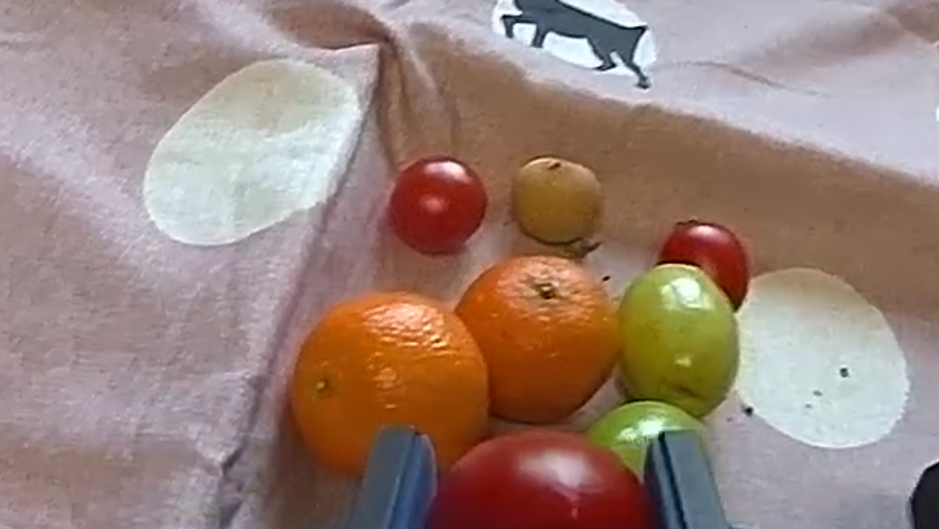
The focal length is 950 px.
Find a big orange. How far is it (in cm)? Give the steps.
Pixel: (543, 321)
Endpoints: (518, 258), (574, 410)
Size in the image = √((574 - 518)² + (410 - 258)²) = 162 px
Real size ≈ 4.0 cm
Distance = focal length × real size / size in the image = 950 × 4.0 / 162 = 23.5 cm
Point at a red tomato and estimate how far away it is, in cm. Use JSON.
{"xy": [543, 525], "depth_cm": 10.2}
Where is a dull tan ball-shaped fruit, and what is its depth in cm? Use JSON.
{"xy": [560, 196], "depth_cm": 28.1}
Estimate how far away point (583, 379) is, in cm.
23.0
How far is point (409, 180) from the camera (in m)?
0.267
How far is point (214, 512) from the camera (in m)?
0.172
